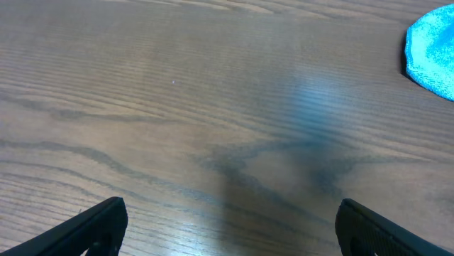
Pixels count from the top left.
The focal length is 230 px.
Relative to the jaws, the side-to-side position of the blue cloth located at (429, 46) is 22.2 centimeters right.
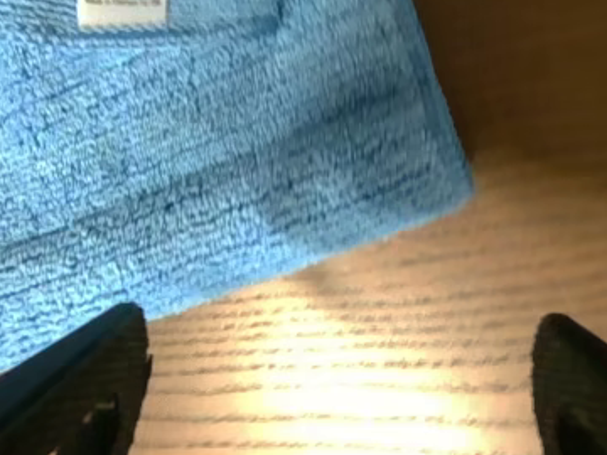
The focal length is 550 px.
Relative to the jaws, the side-to-side position of the blue cloth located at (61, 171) is 7.9 centimeters left.
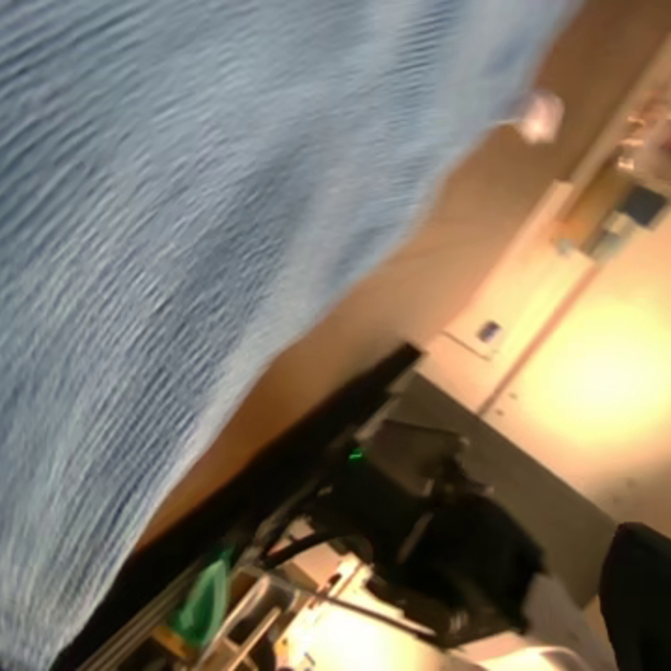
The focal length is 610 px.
Relative to the jaws, the side-to-side position of the blue cloth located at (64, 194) is 4.1 centimeters left.
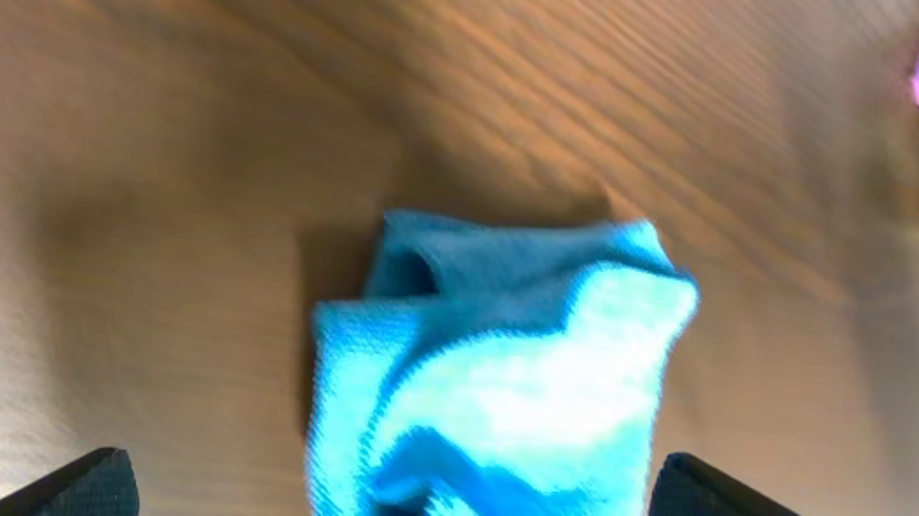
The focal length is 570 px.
Relative to the jaws, the side-to-side position of the blue cloth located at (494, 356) is 3.3 centimeters right.
